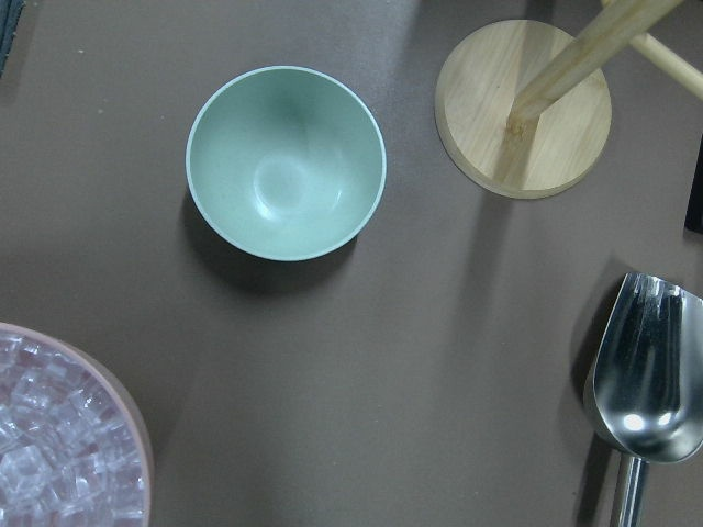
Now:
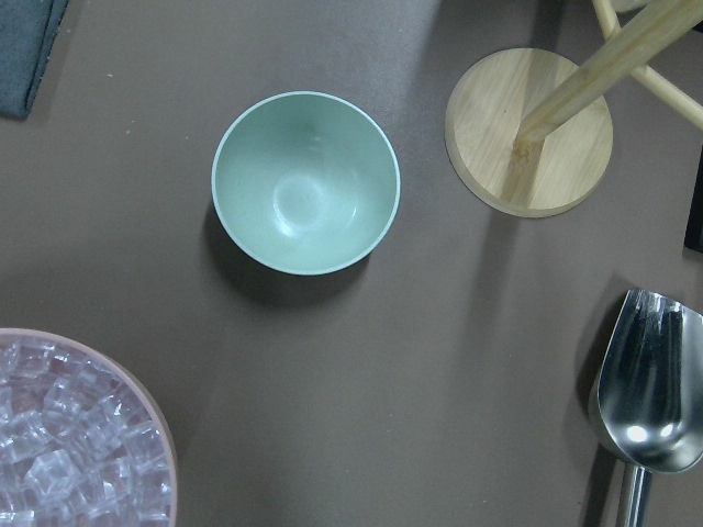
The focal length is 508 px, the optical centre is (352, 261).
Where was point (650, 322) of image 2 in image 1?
[649, 306]
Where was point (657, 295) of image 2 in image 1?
[656, 279]
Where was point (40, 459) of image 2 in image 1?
[8, 456]
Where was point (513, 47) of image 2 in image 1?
[506, 19]
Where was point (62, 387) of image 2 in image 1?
[31, 380]
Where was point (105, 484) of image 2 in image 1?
[79, 481]
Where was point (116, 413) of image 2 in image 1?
[86, 407]
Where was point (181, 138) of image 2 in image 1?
[157, 118]
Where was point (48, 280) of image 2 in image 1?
[19, 268]
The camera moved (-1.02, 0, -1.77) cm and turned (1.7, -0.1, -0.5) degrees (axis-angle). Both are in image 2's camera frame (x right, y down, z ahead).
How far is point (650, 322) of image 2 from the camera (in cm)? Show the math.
Match in image 1: (649, 306)
Lens distortion: small
Without the rotation = (649, 306) rotated by (-1.7, 0.1, 0.5) degrees = (651, 324)
Parallax in y = 324 - 322 = 2 px, too small to triangulate
Estimated depth ≈ 42.1 cm
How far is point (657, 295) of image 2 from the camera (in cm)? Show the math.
Match in image 1: (656, 279)
Lens distortion: small
Without the rotation = (656, 279) rotated by (-1.7, 0.1, 0.5) degrees = (657, 297)
Parallax in y = 297 - 295 = 2 px, too small to triangulate
Estimated depth ≈ 42.9 cm
